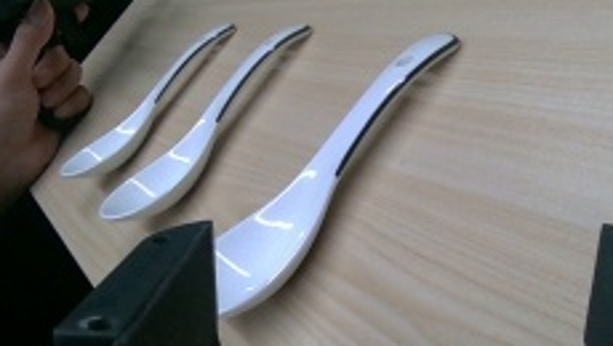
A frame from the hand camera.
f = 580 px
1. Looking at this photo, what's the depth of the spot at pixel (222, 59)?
13.9 in
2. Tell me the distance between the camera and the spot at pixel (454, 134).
7.2 in
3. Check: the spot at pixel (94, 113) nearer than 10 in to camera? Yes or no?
no
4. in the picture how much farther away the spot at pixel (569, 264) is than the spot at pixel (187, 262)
1.7 in
